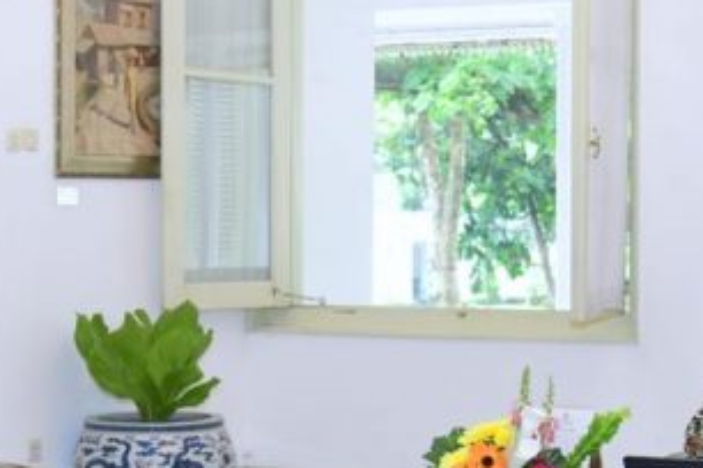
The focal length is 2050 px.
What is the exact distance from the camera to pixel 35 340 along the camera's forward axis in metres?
7.37

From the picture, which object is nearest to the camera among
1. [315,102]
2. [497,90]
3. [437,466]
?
[437,466]

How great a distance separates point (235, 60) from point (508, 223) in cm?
411

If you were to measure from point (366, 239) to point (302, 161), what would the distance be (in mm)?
1373

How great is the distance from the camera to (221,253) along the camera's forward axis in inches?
314

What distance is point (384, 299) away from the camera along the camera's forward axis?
1187 cm

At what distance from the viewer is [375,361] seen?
8127 millimetres

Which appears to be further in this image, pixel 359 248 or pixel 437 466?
pixel 359 248

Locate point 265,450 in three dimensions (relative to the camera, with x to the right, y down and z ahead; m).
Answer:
(-0.35, 0.89, 8.37)

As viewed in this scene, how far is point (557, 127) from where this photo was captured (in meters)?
11.9

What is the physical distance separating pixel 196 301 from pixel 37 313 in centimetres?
66

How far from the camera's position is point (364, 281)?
990 cm

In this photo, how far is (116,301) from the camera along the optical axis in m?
7.69

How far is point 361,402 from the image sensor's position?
817 cm

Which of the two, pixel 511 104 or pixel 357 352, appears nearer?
pixel 357 352

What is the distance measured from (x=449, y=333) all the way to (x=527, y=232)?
13.1 ft

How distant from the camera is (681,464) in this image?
4286 millimetres

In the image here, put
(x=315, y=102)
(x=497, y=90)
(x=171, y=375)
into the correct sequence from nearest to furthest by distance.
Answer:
(x=171, y=375), (x=315, y=102), (x=497, y=90)

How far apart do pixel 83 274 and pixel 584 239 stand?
184 centimetres

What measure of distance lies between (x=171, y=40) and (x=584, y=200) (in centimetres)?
164

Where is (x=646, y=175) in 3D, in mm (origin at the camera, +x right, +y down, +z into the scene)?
(1082, -215, 7482)

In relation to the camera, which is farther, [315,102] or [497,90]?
[497,90]

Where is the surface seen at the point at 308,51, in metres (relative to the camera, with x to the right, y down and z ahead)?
(-0.18, -0.79, 8.85)
